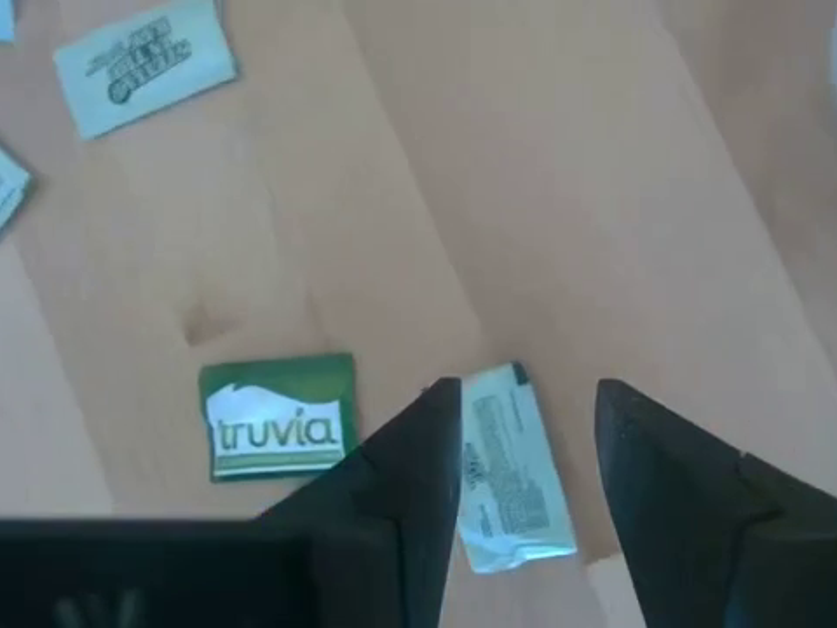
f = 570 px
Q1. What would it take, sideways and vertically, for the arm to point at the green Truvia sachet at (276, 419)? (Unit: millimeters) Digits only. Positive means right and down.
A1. [-74, 43]

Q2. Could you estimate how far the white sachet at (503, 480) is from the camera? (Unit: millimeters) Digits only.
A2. 180

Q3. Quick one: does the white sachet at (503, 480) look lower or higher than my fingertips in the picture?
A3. lower

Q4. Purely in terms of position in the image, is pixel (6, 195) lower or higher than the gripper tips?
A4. higher

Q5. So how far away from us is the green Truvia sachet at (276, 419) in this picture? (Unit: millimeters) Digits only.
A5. 187

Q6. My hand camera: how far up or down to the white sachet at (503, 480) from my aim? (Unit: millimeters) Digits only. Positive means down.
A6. 58

